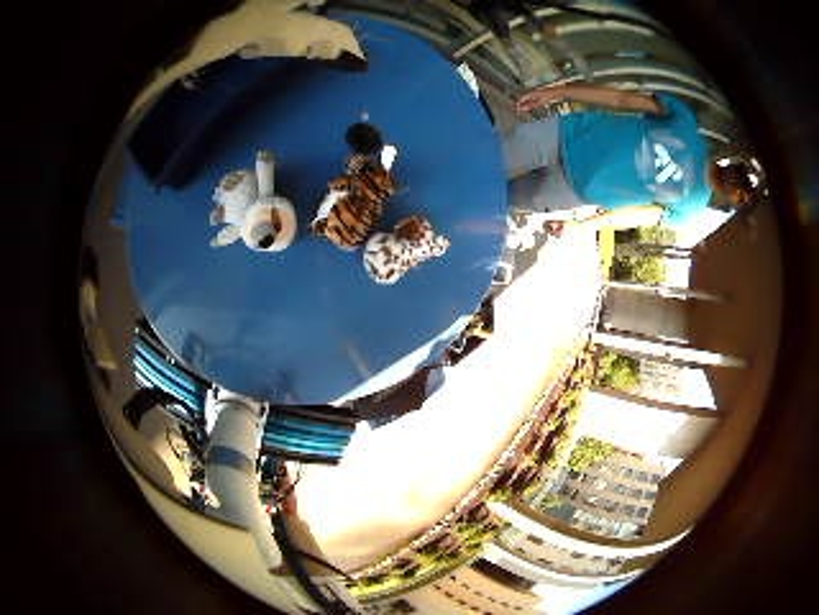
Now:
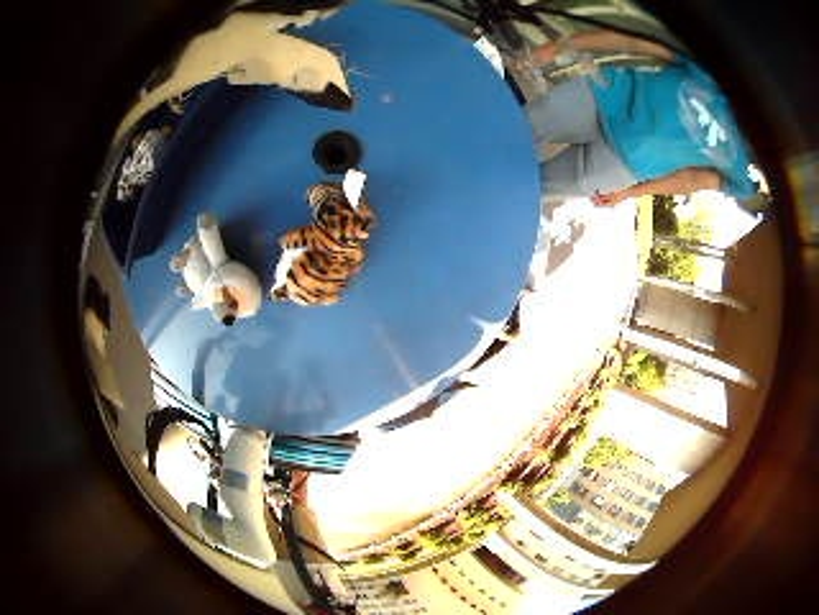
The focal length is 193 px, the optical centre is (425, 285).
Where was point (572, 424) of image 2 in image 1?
[551, 426]
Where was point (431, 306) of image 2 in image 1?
[428, 267]
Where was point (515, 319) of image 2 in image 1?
[489, 315]
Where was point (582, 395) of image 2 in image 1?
[558, 398]
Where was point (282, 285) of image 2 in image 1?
[326, 217]
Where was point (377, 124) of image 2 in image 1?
[391, 124]
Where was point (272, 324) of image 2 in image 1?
[300, 266]
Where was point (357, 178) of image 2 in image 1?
[389, 152]
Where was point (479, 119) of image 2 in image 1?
[461, 130]
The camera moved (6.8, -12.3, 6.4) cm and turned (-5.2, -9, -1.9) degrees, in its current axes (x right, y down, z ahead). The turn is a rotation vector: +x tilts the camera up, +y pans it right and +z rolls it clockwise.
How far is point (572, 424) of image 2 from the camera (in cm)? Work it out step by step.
Same point in image 1: (551, 426)
Lens distortion: too large to triangulate
Depth by eye ≈ 370.0 cm
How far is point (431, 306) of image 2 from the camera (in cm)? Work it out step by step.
Same point in image 1: (428, 267)
Lens distortion: small
With the camera's turn undone = (428, 267) rotated by (5.2, 9, 1.9) degrees = (460, 249)
Shift in y = 249 - 306 = -57 px
Pixels from centre = 249 - 285 = -36 px
Depth = (focal length · move down - pixels from centre · move ahead) / shift = (193 · (-12.3) - (-36) · 6.4) / (-57) = (-2373.9 - (-230.4)) / (-57) = -2143.5 / (-57) = 37.6 cm
